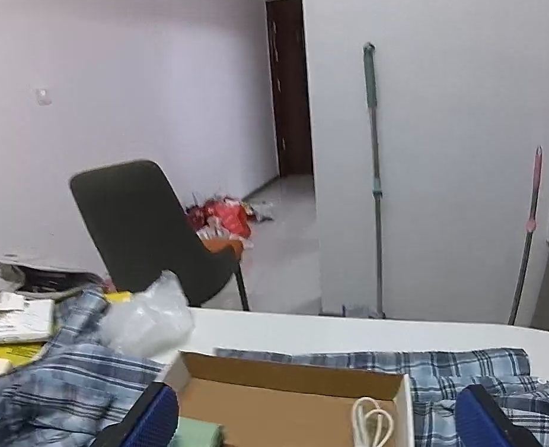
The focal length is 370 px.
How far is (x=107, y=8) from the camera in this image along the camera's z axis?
1.77 m

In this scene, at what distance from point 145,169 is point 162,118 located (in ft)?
5.39

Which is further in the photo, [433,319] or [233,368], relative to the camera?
[433,319]

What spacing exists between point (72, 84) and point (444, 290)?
2.08 metres

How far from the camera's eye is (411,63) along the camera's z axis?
44.34 inches

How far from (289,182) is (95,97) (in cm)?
257.8

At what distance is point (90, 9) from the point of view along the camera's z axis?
5.433 ft

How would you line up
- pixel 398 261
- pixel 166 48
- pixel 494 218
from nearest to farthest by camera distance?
pixel 494 218, pixel 398 261, pixel 166 48

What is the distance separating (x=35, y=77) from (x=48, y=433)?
1766 millimetres

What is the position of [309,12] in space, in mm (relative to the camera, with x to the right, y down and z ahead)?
(105, -794, 1192)

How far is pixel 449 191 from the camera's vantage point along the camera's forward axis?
3.995 feet

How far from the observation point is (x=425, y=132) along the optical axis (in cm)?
118.7

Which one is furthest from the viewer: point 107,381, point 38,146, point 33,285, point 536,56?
point 38,146

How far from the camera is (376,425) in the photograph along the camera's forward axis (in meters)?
0.28

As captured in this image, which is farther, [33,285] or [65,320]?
[33,285]

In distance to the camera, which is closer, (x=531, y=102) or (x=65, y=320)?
(x=65, y=320)

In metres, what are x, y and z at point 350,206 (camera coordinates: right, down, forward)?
(0.289, -0.069, 1.387)

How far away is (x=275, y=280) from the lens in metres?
2.14

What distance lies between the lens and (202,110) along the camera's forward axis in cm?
284.8

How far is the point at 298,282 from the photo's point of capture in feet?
6.86

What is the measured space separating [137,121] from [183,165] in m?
0.58

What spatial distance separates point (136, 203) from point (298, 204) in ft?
8.17

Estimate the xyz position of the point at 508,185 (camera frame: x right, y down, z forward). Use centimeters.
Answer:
(83.0, -16.9, 111.5)
